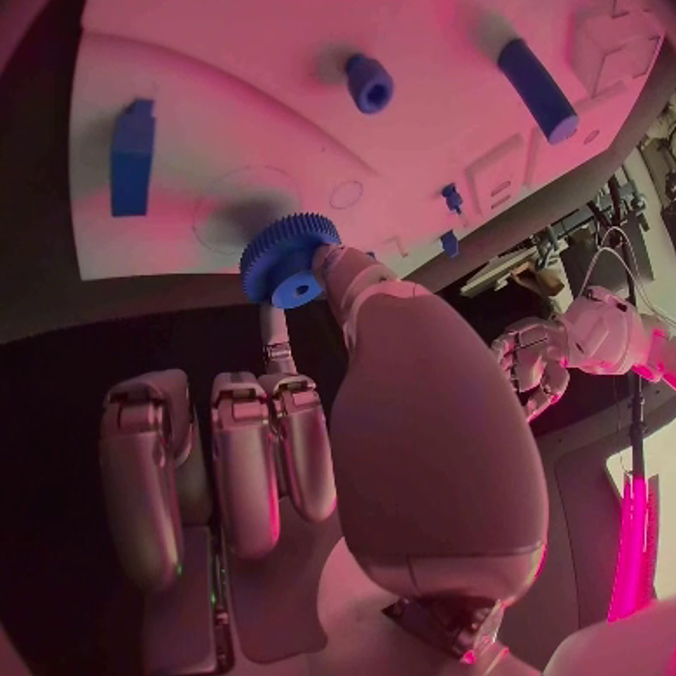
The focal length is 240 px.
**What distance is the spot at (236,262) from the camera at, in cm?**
The camera is separated from the spot at (236,262) by 15.4 cm.

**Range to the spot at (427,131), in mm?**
The spot at (427,131) is at a depth of 98 mm.

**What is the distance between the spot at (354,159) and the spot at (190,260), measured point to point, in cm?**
The distance from the spot at (354,159) to the spot at (190,260) is 11.0 cm.

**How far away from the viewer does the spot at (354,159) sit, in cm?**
The spot at (354,159) is at a depth of 11.6 cm.

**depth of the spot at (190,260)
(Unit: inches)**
Measured from the camera, the spot at (190,260) is 5.1 in away.

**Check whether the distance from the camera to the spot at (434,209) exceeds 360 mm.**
no

